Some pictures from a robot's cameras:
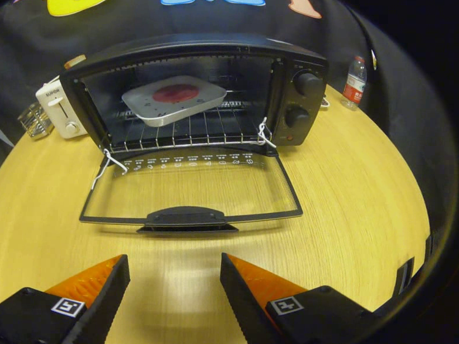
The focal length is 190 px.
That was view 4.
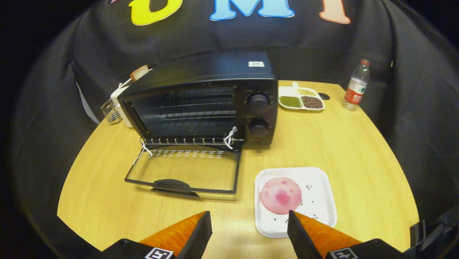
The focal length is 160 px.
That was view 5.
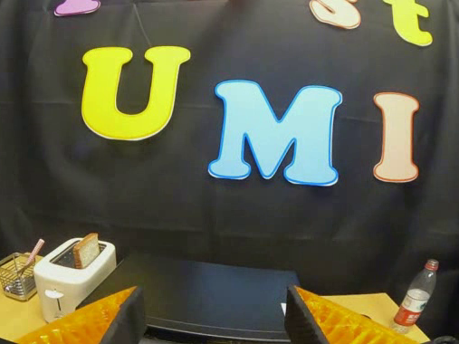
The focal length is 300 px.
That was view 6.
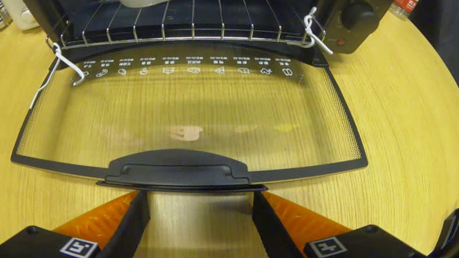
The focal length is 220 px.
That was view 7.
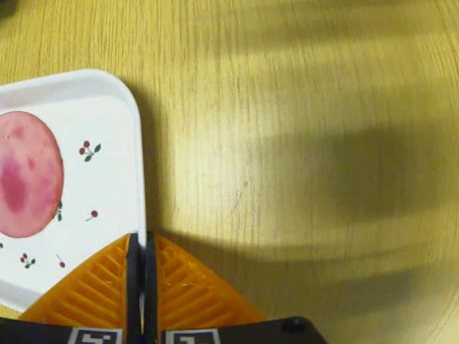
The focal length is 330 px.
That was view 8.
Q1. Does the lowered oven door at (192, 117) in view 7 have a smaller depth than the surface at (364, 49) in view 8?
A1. no

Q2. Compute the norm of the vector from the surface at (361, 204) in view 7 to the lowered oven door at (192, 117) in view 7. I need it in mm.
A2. 182 mm

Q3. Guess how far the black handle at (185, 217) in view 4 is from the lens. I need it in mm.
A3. 189 mm

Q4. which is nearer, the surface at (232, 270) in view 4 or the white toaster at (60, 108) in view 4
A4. the surface at (232, 270) in view 4

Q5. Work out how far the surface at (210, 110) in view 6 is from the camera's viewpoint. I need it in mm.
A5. 784 mm

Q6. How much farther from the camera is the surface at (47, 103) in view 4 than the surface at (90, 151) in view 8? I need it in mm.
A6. 54 mm

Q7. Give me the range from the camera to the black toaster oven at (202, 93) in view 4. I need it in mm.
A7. 276 mm

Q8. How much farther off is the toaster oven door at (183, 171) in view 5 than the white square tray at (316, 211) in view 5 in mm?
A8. 127 mm

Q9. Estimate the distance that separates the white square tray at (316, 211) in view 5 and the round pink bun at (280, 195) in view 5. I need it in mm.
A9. 79 mm

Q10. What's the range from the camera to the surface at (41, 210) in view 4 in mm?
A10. 204 mm

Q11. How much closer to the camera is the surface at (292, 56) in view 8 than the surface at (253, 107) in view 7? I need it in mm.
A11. 51 mm

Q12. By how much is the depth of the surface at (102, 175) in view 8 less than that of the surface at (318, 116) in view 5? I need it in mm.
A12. 290 mm

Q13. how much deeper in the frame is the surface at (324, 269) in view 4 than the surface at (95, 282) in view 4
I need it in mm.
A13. 114 mm

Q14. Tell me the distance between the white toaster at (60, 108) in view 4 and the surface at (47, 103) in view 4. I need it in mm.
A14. 39 mm

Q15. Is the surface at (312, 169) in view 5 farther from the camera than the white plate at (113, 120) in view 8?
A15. yes

